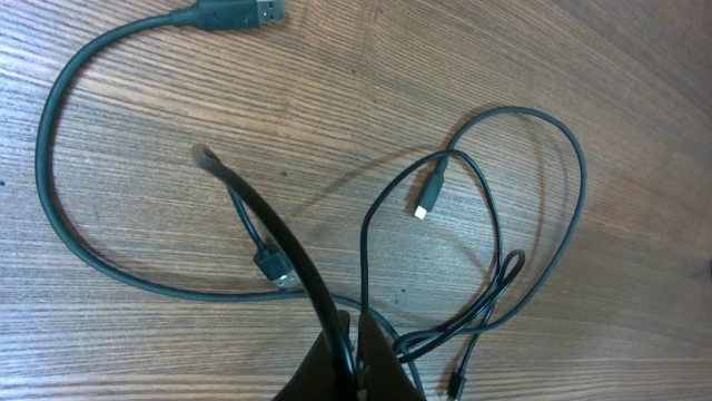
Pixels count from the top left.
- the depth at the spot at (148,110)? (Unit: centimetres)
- about 16.0 centimetres
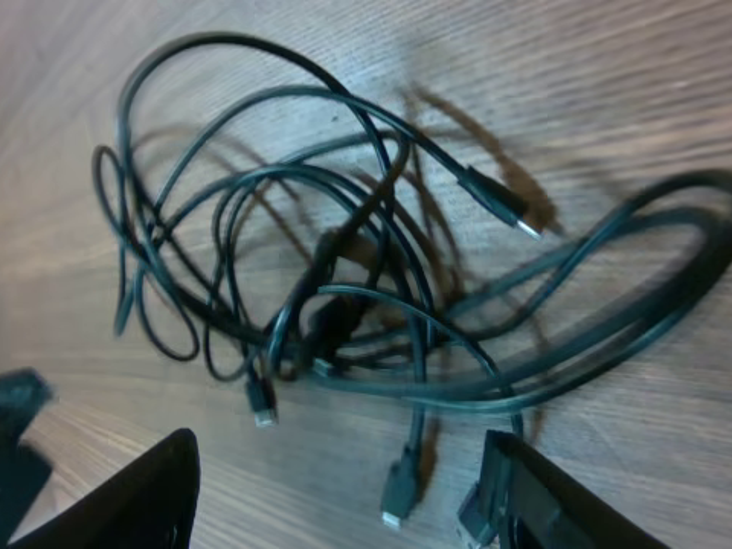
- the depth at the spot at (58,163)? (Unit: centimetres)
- about 36.1 centimetres
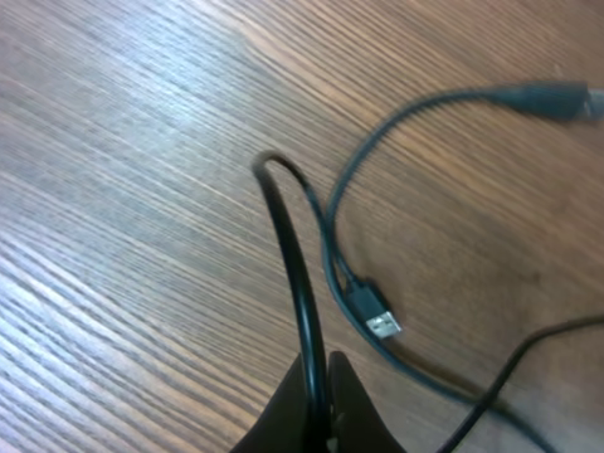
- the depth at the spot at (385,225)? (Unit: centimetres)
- about 18.1 centimetres
